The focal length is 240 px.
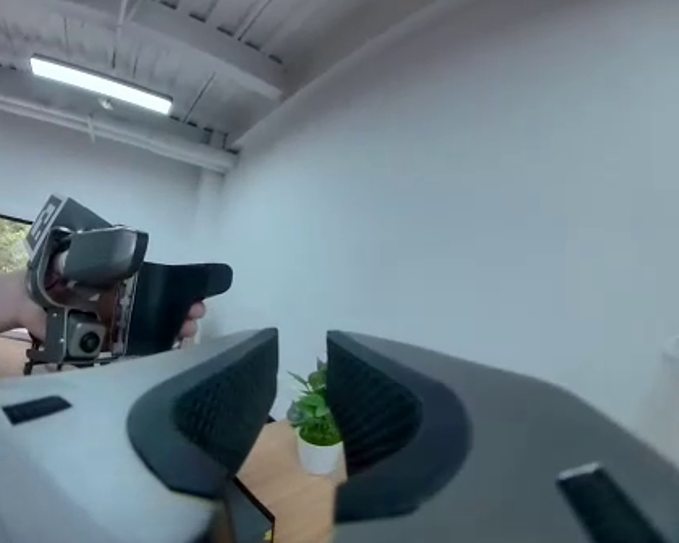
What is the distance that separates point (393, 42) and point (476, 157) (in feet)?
2.824

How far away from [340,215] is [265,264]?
0.769 metres

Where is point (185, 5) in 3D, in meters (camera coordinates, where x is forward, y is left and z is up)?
(0.784, 0.968, 1.712)

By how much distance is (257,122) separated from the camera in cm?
182.3

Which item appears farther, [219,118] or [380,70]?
[219,118]

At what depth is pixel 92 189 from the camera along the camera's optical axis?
5.783 feet

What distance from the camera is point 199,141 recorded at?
7.730 feet

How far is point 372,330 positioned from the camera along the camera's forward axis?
1.200 meters

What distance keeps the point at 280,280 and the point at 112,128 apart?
2.133 meters

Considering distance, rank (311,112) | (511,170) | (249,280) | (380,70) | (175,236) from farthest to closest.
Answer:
(175,236), (249,280), (311,112), (380,70), (511,170)

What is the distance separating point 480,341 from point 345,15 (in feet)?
6.387

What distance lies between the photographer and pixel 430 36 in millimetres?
883

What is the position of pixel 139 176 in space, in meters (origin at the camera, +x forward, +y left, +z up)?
(2.094, 2.308, 1.004)

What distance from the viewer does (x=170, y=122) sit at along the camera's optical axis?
2.045 meters

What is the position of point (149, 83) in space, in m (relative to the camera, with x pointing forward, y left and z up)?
(1.443, 1.818, 1.758)

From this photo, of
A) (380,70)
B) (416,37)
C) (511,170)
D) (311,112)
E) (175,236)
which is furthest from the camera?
(175,236)

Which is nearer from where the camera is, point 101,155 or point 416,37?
point 416,37

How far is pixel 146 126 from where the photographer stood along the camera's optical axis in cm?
160.5

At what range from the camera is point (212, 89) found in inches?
66.25

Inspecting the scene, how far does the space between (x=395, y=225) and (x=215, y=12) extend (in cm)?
181.9

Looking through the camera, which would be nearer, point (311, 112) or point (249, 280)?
point (311, 112)

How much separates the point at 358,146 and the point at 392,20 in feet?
2.452

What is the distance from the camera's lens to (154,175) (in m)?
2.207
